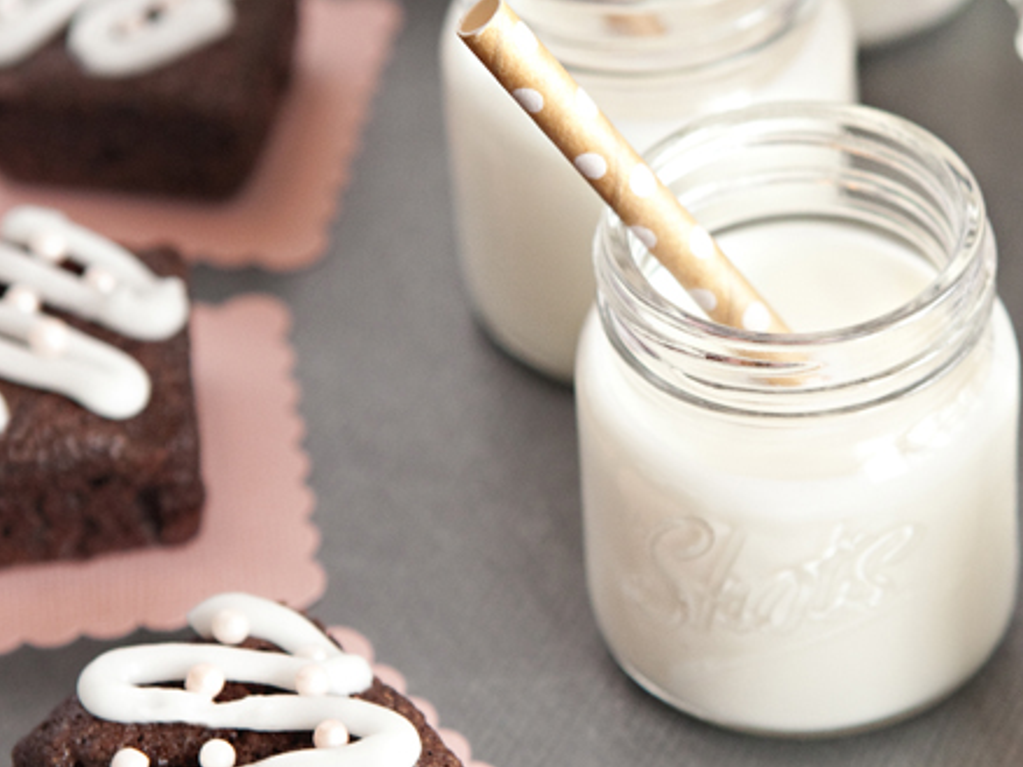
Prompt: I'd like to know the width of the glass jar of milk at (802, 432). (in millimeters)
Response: About 53 millimeters

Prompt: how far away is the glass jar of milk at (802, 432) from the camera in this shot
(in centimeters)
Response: About 39.1 centimeters

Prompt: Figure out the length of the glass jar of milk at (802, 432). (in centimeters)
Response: About 7.6 centimeters

